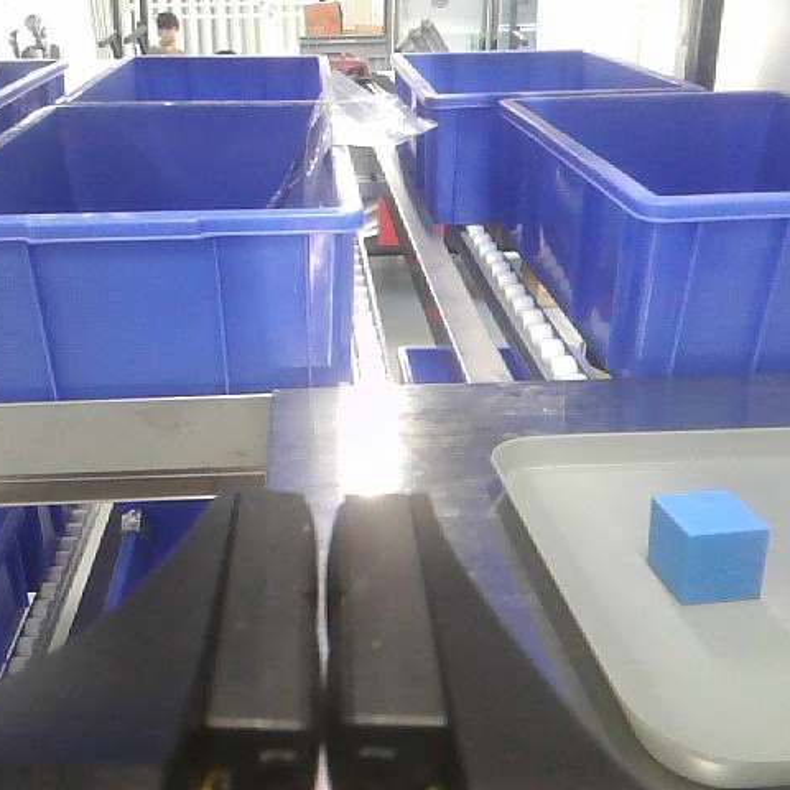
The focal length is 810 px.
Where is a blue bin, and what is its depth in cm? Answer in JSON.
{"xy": [163, 255], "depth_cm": 58.5}
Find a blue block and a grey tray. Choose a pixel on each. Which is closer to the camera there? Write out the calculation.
Blue block: pixel (708, 542), depth ~ 34.2 cm
Grey tray: pixel (731, 690), depth ~ 30.6 cm
Compare the depths: 30.6 < 34.2
Closer: grey tray
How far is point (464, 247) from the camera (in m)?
1.055
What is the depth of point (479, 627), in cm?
8.6
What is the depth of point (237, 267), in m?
0.593
